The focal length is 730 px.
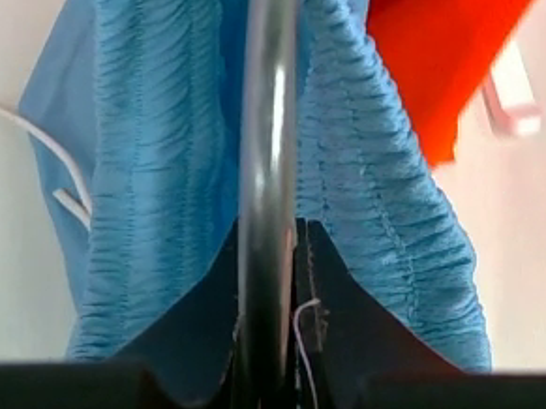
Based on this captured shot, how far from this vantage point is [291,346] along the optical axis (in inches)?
3.37

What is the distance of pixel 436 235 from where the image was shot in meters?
0.155

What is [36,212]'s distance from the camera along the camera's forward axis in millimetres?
495

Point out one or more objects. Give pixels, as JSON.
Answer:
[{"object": "metal hanger", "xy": [271, 38]}]

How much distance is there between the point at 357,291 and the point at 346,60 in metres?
0.053

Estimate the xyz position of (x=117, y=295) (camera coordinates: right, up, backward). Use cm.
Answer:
(-3.9, -2.2, -18.6)

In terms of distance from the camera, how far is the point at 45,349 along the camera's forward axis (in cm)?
47.9

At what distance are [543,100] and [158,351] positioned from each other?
56.1cm

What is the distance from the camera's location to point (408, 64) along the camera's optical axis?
30.3 centimetres

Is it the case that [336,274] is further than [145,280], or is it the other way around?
[145,280]

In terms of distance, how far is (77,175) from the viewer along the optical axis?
490mm

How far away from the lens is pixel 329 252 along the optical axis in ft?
0.395

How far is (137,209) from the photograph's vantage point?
0.187 m

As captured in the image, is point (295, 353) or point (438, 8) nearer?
point (295, 353)

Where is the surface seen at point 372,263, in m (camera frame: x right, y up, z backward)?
(0.021, -0.013, -0.159)

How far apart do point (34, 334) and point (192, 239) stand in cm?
32.8

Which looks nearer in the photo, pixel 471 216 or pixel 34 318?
pixel 34 318

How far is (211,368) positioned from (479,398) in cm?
4.6
